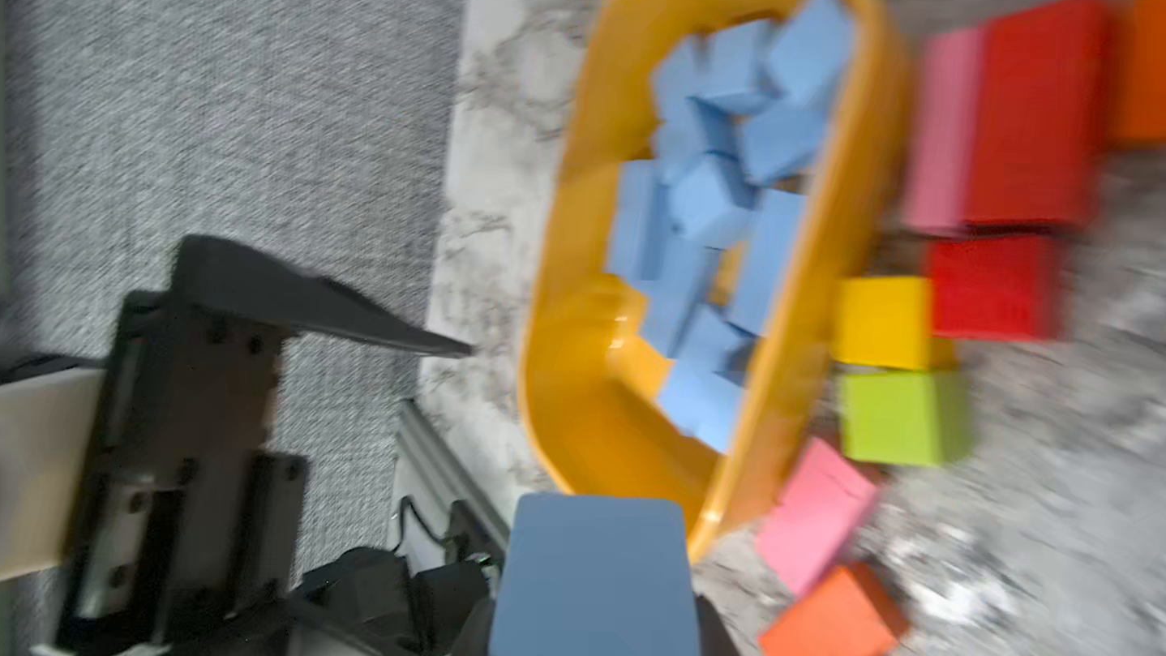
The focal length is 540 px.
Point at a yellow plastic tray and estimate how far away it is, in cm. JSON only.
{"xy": [611, 451], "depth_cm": 32.6}
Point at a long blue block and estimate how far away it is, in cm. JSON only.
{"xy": [736, 89], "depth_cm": 24.7}
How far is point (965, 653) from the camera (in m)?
0.195
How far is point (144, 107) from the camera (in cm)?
54.3
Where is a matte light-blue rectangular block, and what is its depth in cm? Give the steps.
Pixel: (785, 133)
Edge pixels: (767, 109), (798, 171)
Size in pixels = √((798 - 767)² + (171 - 109)²) = 69 px
Real size ≈ 2.9 cm
Depth = focal length · real size / size in pixels = 540 · 2.9 / 69 = 22.7 cm
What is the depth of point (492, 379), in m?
0.519
